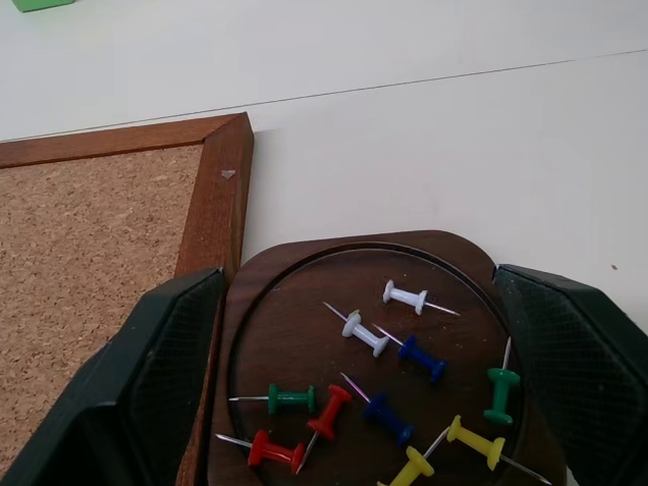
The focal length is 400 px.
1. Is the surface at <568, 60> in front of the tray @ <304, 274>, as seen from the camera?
no
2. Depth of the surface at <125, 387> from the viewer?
Roughly 0.057 m from the viewpoint.
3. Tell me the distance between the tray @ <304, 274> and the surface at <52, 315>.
About 0.092 m apart.
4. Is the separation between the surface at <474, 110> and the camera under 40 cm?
yes
